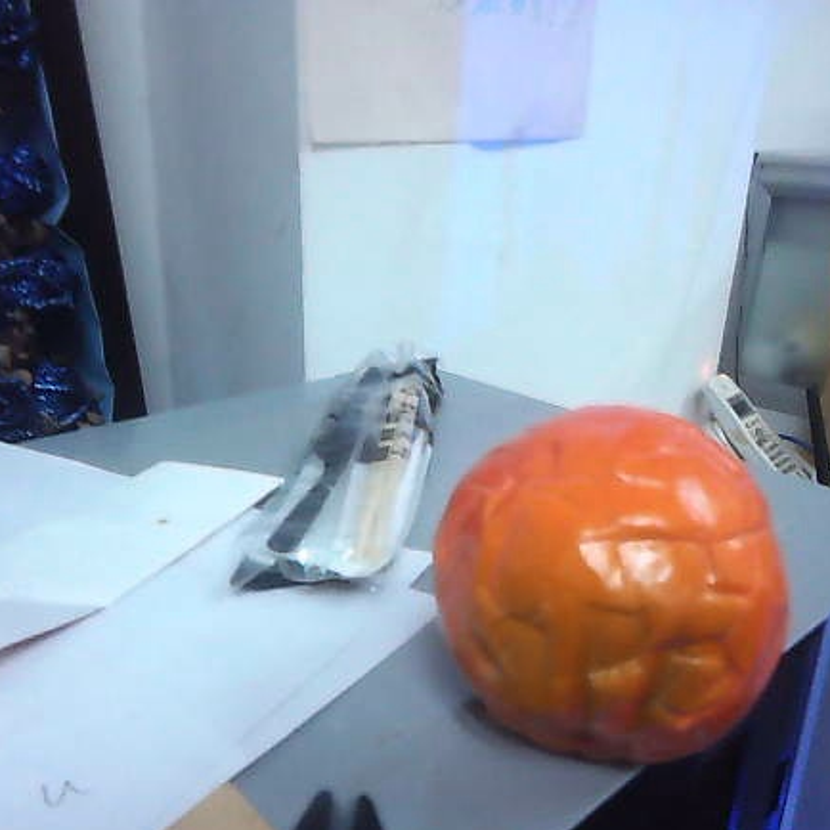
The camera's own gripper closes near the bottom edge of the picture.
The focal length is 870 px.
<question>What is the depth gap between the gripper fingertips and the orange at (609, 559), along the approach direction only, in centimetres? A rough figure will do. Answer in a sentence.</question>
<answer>The along-axis distance from the fingertips to the orange at (609, 559) works out to 7 cm.</answer>
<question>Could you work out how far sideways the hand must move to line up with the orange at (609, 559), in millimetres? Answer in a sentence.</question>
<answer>To line the gripper up with the orange at (609, 559), it needs to move 42 mm right.</answer>
